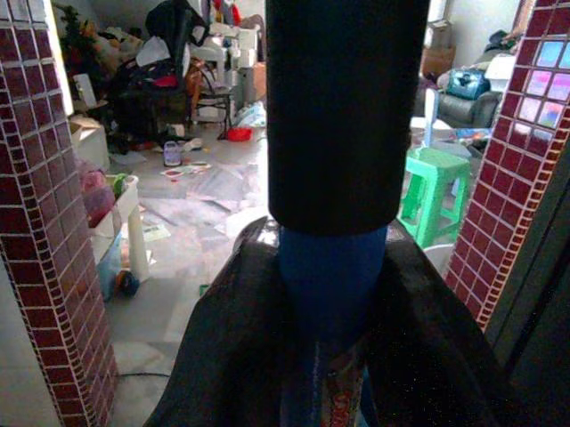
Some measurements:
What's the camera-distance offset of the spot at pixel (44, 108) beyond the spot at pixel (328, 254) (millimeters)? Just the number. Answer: 504
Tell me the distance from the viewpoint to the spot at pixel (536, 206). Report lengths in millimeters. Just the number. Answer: 664
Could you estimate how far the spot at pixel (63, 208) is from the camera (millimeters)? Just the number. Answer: 633
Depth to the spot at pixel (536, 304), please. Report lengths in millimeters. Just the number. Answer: 746
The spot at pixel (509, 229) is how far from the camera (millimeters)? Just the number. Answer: 721
